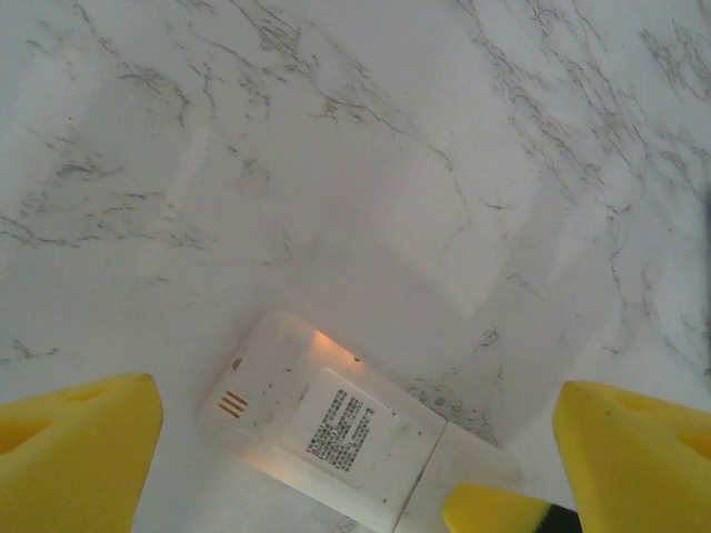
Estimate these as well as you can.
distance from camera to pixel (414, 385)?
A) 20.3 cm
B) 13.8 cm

A

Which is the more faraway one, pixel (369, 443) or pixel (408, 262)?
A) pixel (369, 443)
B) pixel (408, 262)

B

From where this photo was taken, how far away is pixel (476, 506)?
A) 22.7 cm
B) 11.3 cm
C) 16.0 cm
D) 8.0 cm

C

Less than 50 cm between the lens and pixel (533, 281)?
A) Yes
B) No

A

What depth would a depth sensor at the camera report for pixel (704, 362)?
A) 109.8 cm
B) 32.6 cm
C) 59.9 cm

B

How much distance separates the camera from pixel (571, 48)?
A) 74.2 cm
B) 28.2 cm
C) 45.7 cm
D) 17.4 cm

B

